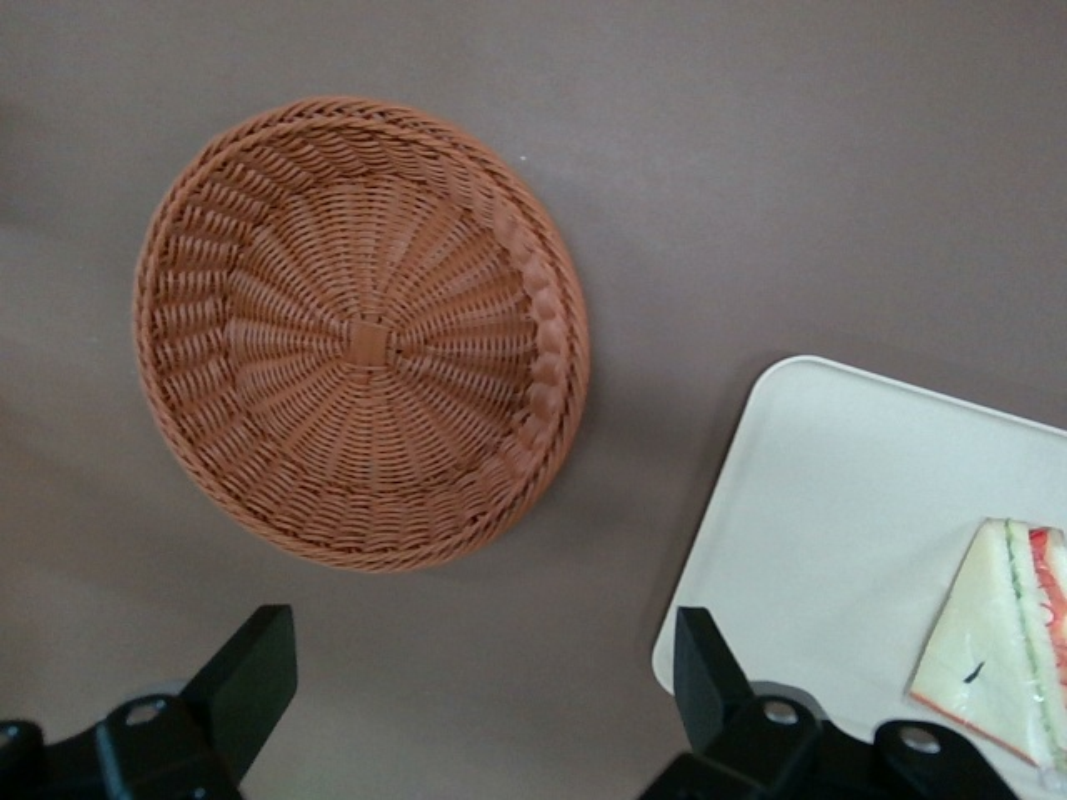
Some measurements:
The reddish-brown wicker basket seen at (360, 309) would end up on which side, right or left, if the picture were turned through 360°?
left

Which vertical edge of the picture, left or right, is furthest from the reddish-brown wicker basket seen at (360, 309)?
right

